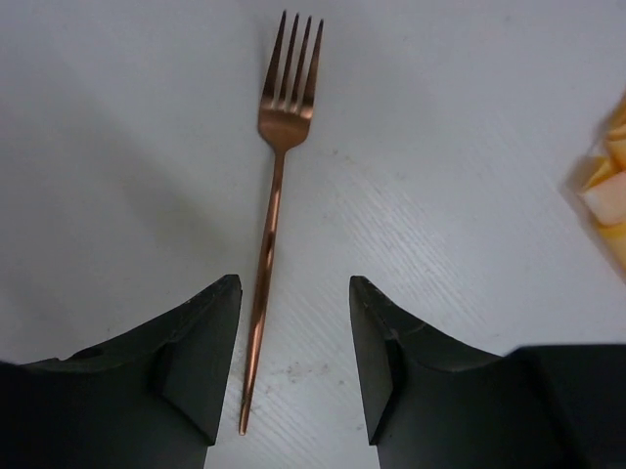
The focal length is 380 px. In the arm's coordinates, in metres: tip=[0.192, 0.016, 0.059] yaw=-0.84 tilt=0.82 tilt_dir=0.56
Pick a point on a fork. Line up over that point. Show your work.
Fork: pixel (286, 114)
Spot straight below the gripper: (285, 261)
Gap right in the picture ≈ -0.001 m
Gap up in the picture ≈ 0.074 m
Picture right, in the arm's axes = (cos(yaw), sin(yaw)) = (cos(-0.84), sin(-0.84)) = (0.667, -0.745)
Picture up, in the arm's axes = (-sin(yaw), cos(yaw)) = (0.745, 0.667)
Move = gap right × picture right + gap up × picture up = -0.001 × (0.667, -0.745) + 0.074 × (0.745, 0.667) = (0.054, 0.050) m
Goal = tip + move = (0.192, 0.016) + (0.054, 0.050) = (0.246, 0.066) m
Length of the move = √(0.054² + 0.050²) = 0.074 m
Lined up before the move (within 0.02 m)? 0.074 ≥ 0.02, so no
